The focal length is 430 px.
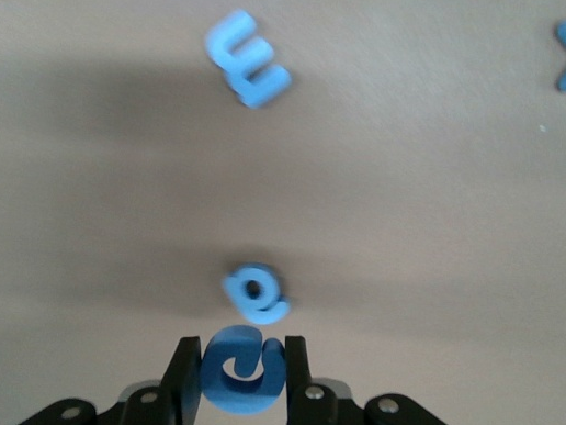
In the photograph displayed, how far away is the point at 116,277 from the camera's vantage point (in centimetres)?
21.9

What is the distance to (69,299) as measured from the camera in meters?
0.222

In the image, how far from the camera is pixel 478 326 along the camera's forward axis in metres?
0.230

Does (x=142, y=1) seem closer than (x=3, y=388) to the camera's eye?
Yes

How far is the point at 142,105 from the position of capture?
0.636ft

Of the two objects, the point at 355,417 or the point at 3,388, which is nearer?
the point at 355,417

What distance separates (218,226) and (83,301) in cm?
8.4

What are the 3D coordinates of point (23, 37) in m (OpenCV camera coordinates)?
(-0.117, -0.079, 0.184)

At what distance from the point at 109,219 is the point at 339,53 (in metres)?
0.136

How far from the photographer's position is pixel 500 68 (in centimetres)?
19.2

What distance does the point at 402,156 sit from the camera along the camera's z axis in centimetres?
20.3

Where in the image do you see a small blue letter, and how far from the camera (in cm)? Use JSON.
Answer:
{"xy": [256, 290], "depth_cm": 22.1}

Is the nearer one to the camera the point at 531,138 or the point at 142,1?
the point at 142,1

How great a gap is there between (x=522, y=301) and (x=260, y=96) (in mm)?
172

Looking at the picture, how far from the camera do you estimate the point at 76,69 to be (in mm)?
189

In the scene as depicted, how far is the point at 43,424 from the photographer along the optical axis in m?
0.102

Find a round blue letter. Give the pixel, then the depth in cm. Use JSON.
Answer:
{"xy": [240, 377], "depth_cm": 15.6}

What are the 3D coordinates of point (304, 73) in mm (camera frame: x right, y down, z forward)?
(10, -63, 191)

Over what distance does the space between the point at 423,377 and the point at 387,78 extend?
16.1cm
